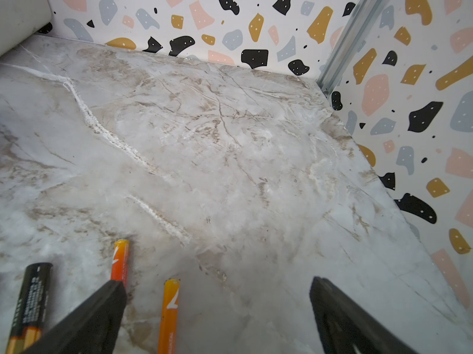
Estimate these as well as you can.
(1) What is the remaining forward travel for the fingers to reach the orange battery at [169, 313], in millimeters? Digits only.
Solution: 16
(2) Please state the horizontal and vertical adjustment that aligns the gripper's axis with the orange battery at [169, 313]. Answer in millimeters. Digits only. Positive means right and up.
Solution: [-33, -44]
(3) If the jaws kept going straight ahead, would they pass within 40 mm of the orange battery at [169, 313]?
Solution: no
